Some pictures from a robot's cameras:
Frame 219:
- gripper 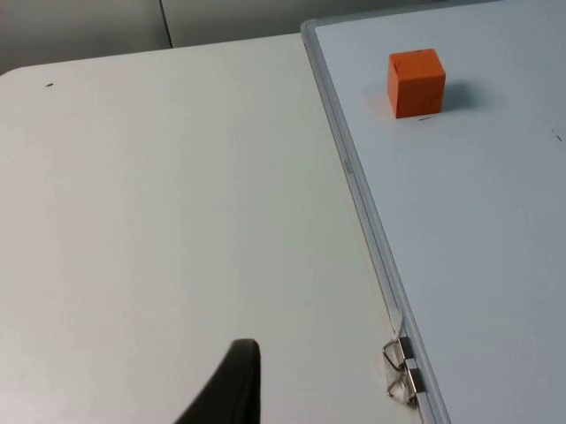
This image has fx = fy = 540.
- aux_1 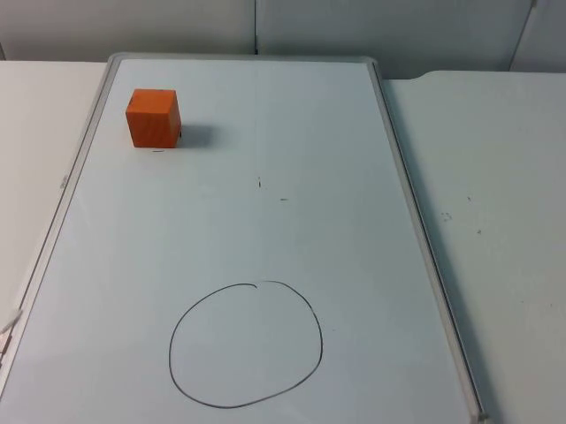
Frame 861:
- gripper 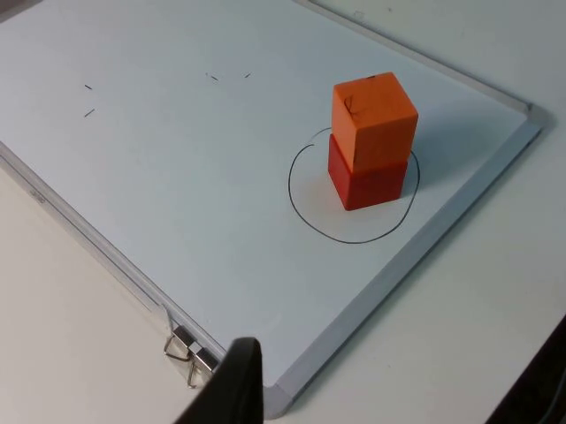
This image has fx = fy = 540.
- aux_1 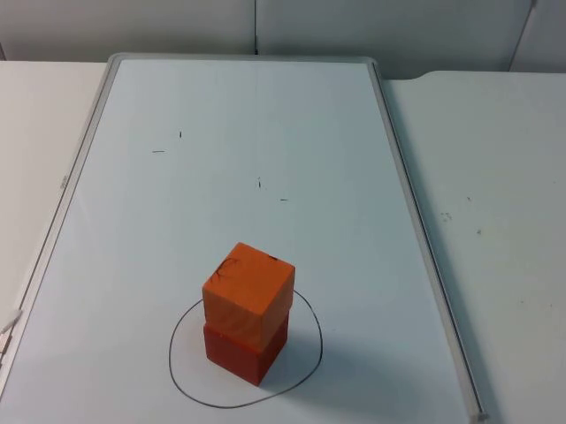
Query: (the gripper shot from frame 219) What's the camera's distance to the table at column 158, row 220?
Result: approx. 53.8 centimeters
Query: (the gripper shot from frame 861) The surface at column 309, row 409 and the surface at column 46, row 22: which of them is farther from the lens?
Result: the surface at column 46, row 22
